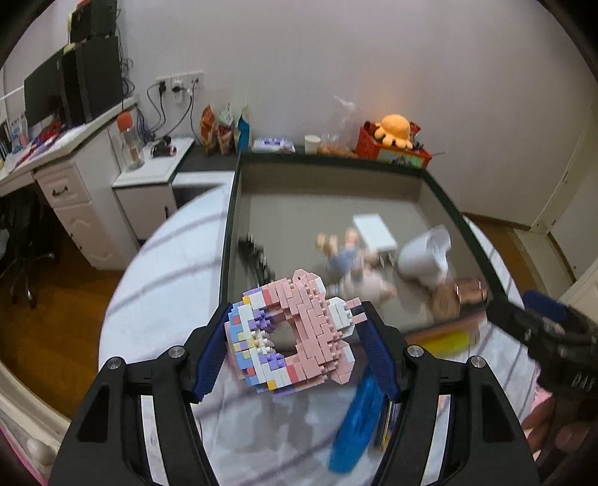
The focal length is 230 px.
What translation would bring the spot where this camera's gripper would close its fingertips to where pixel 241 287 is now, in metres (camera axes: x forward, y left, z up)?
(0.078, 0.048, -0.003)

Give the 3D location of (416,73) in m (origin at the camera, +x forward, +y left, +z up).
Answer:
(0.768, -0.604, 0.848)

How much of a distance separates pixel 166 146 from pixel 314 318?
1.079m

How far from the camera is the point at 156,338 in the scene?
16.4 centimetres

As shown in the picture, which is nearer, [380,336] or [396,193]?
[380,336]

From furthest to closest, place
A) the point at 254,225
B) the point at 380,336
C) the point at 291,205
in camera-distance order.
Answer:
1. the point at 291,205
2. the point at 254,225
3. the point at 380,336

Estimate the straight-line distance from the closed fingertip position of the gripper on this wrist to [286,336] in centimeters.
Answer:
6.8

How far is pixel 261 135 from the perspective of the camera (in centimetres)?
104.1

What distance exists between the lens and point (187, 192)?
0.847 metres

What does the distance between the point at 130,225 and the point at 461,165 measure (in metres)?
2.003

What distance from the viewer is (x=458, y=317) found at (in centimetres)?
15.2

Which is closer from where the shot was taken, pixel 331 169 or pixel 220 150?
pixel 331 169

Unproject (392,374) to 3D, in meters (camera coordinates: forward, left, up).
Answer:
(0.064, -0.033, -0.043)

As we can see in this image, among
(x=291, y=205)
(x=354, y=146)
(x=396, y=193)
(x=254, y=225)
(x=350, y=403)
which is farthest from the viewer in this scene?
(x=354, y=146)

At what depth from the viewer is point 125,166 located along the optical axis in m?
0.787

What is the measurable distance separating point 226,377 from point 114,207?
3.321 feet

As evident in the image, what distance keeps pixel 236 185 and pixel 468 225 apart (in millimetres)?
284

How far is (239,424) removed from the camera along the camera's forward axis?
0.132 metres

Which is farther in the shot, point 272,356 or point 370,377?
point 370,377

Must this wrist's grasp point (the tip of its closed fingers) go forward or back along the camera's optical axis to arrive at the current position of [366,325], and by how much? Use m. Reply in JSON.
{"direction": "back", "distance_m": 0.038}

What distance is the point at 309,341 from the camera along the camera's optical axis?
0.088 meters

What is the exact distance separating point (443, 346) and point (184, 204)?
977 mm

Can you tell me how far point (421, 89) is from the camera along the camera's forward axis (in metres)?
0.830

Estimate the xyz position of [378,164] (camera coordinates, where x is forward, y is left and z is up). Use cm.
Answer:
(29.6, -12.0, 11.6)

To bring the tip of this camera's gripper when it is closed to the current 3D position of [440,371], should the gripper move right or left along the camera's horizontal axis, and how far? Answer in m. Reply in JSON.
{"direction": "right", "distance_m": 0.050}

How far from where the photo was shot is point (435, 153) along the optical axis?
112.1cm

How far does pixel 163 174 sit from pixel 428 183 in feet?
2.952
